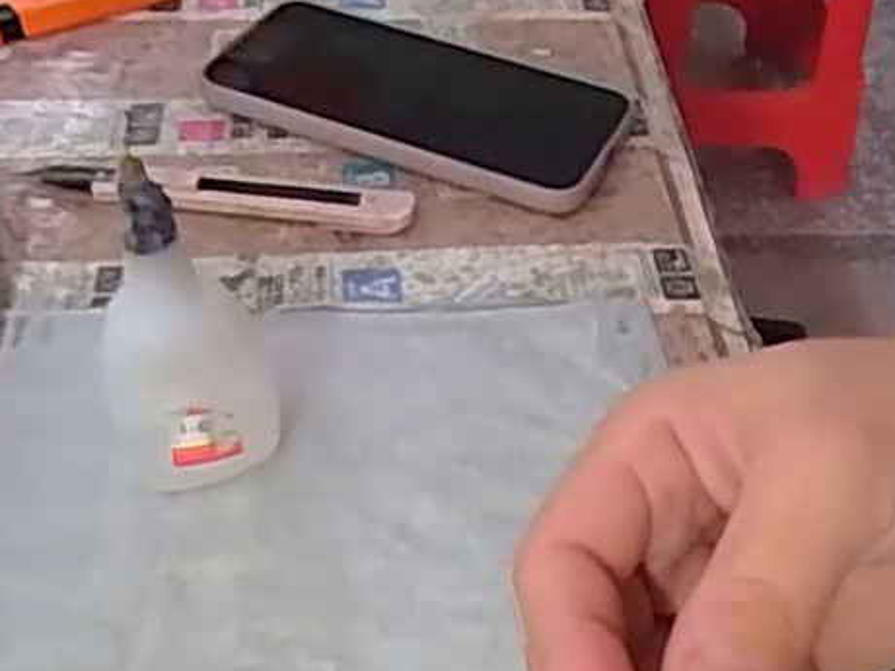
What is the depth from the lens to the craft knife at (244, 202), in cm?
40.4
